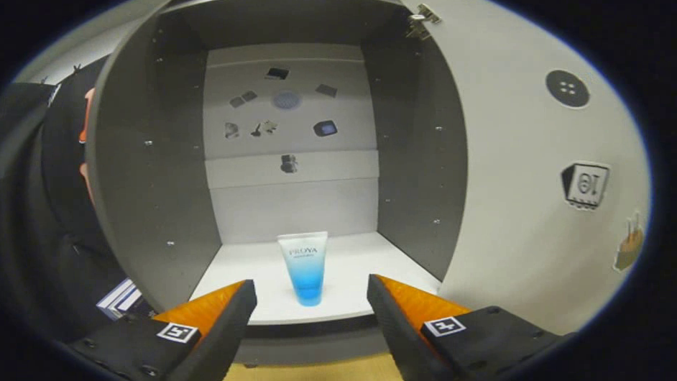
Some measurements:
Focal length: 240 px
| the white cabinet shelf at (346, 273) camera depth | 35.8cm |
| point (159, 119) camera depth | 23.4cm |
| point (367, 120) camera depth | 50.1cm |
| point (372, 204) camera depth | 53.1cm |
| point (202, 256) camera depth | 35.0cm |
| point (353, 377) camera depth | 33.7cm |
